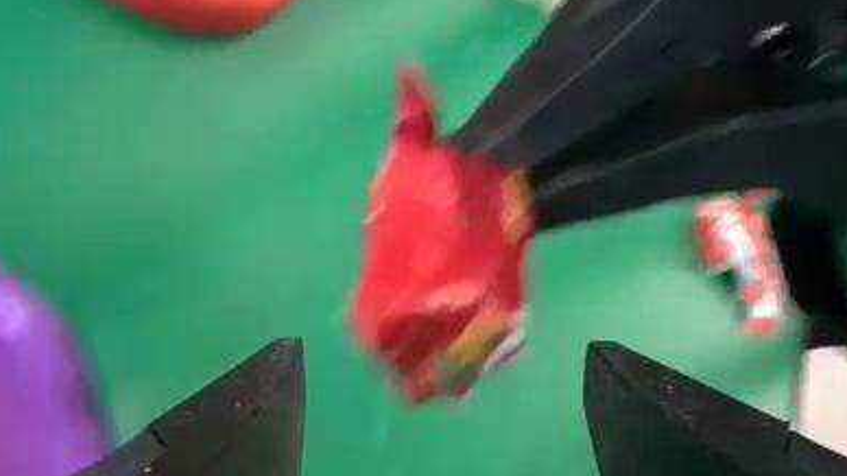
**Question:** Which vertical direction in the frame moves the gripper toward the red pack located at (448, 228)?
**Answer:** up

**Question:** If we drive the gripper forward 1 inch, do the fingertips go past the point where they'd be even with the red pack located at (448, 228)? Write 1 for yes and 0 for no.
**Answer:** 1

